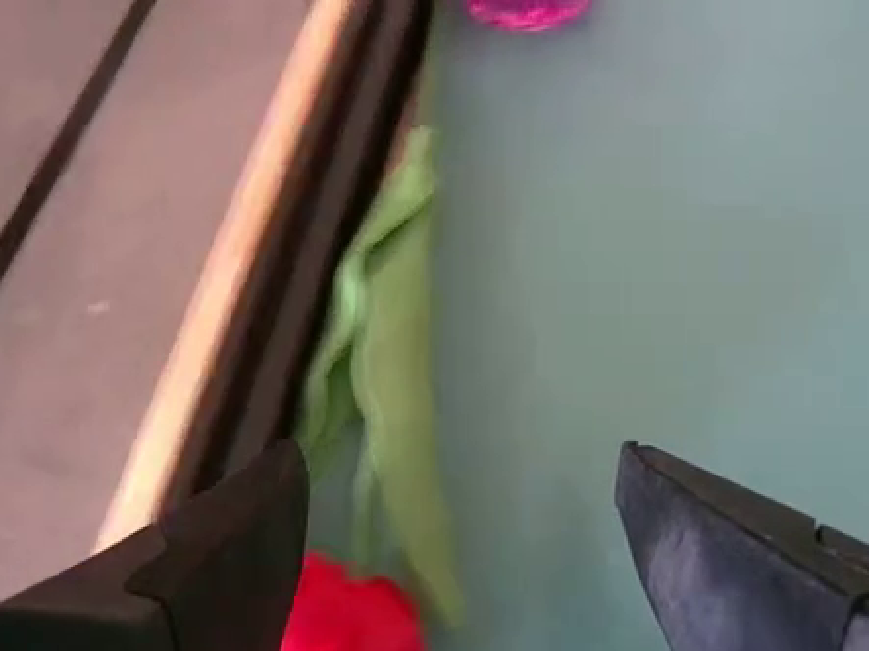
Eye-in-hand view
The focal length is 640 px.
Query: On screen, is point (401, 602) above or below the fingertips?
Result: Point (401, 602) appears below the fingertips in the picture.
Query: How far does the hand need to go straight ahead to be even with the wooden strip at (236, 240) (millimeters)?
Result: 59 millimeters from the fingertips.
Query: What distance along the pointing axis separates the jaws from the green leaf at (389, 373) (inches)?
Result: 0.9 inches more.
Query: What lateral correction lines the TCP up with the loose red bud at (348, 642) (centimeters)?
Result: Estimate: 2.0 centimeters left.
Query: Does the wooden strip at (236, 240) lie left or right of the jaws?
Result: I'm going with left.
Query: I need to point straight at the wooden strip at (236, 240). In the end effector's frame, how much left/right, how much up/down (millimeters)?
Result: Go 53 millimeters left and 30 millimeters up.
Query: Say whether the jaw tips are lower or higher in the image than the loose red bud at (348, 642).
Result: The jaw tips are higher in the image.
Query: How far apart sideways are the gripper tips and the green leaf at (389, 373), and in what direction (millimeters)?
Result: 14 millimeters left.
